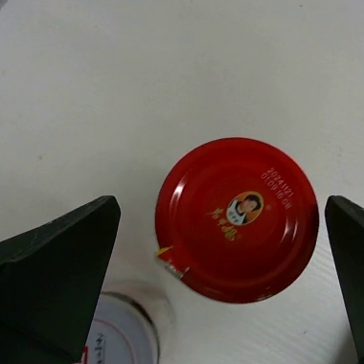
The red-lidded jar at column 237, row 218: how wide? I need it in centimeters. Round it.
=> 6 centimeters
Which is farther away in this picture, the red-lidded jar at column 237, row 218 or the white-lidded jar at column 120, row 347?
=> The white-lidded jar
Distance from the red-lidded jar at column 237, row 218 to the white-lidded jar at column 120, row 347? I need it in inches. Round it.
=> 3 inches
